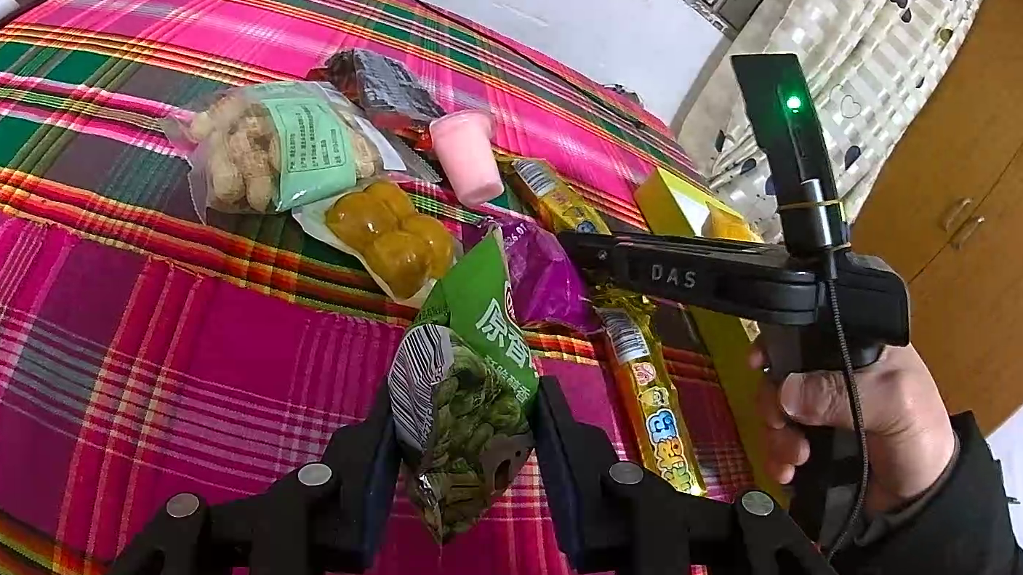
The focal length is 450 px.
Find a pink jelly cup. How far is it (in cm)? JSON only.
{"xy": [461, 137], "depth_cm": 22.6}
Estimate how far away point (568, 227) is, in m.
0.24
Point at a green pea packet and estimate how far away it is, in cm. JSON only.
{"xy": [461, 379], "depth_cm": 9.3}
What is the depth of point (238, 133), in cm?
15.9
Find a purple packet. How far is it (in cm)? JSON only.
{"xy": [546, 281], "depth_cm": 17.7}
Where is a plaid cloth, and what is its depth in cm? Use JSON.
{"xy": [86, 350], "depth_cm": 10.5}
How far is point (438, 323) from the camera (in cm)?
10.6
